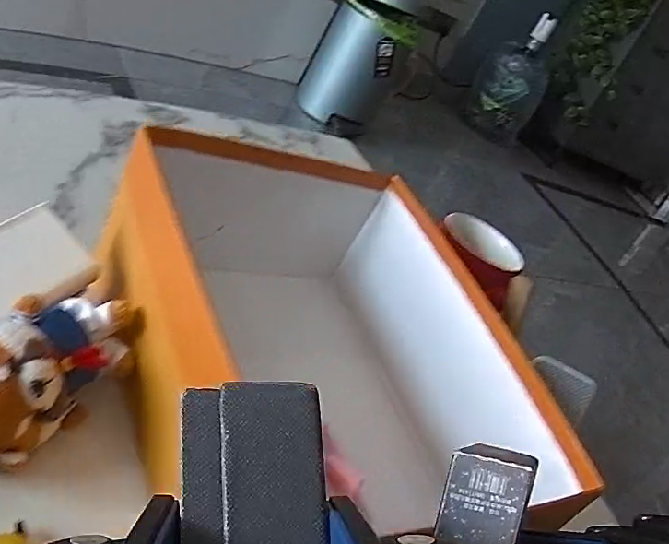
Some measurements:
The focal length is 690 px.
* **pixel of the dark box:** (x=257, y=535)
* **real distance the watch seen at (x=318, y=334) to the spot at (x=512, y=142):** not in view
